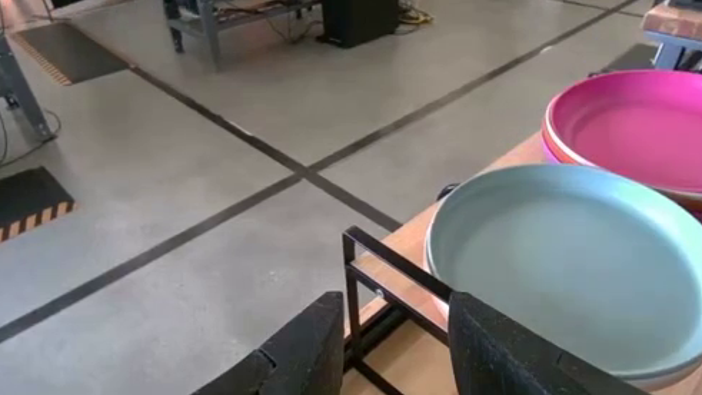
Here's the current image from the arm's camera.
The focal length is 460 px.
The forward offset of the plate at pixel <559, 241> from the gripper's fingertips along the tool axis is 21.3 cm.
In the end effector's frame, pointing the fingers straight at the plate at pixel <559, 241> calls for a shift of 13.2 cm right and 6.3 cm down.
